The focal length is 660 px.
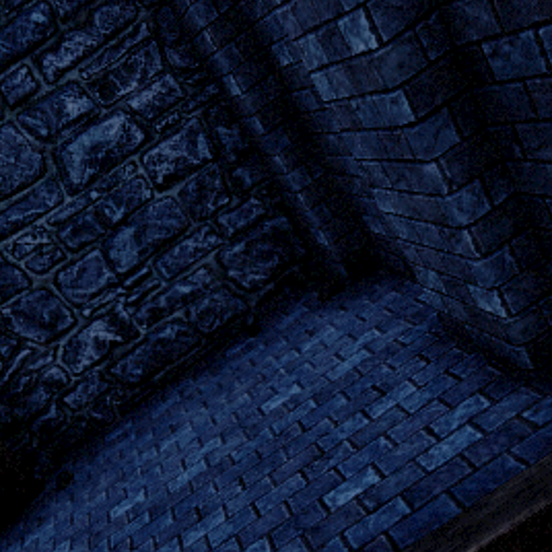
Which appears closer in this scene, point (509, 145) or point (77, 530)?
point (509, 145)

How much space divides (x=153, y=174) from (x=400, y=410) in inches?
134

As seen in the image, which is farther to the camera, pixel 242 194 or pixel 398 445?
pixel 242 194

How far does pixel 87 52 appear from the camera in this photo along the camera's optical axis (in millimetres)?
6018

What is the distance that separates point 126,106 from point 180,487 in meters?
3.45

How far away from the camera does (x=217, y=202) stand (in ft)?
21.5

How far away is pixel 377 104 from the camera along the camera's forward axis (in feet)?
11.5

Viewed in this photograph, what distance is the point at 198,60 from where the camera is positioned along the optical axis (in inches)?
248

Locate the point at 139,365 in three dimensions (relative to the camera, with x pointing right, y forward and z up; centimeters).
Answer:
(-142, 660, -94)

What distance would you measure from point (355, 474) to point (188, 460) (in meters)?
1.73

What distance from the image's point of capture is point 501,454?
11.1 feet

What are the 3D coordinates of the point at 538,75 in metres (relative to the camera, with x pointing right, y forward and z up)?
(0.99, 2.85, 0.73)

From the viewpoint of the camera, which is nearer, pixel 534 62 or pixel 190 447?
pixel 534 62

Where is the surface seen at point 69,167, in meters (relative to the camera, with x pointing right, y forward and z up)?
(-1.91, 6.12, 0.94)

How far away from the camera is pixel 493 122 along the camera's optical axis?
10.9 feet

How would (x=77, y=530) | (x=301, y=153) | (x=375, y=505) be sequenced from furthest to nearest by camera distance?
(x=301, y=153)
(x=77, y=530)
(x=375, y=505)

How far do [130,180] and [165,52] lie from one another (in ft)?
3.68

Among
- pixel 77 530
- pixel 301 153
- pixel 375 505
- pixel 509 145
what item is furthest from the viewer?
pixel 301 153

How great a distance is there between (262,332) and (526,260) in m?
3.36

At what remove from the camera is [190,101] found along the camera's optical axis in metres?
6.33

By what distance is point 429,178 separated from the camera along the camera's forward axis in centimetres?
346

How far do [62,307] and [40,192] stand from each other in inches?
42.8

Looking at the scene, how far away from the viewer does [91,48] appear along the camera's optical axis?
602 centimetres
